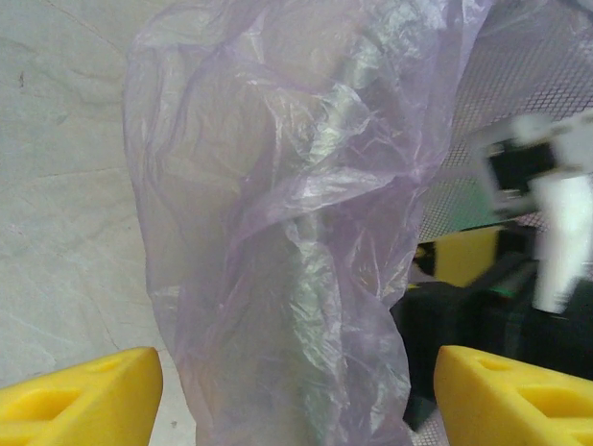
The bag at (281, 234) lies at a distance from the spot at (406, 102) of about 0.042 metres.
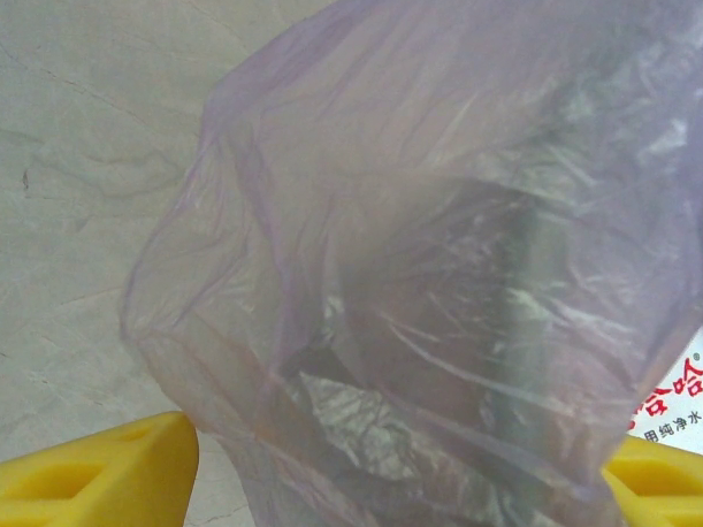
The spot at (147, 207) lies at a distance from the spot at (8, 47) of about 0.139 metres.
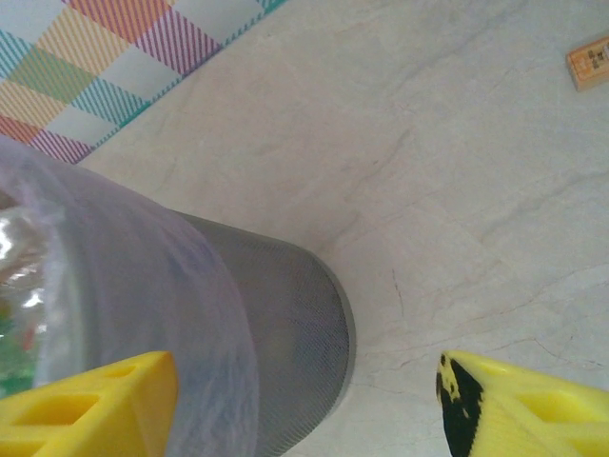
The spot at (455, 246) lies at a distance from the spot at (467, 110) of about 0.125 metres.
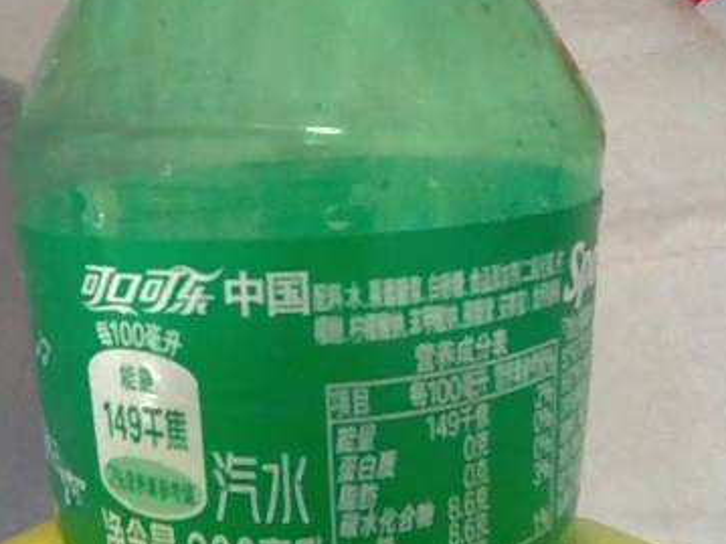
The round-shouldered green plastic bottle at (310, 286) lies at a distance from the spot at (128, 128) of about 0.021 metres.
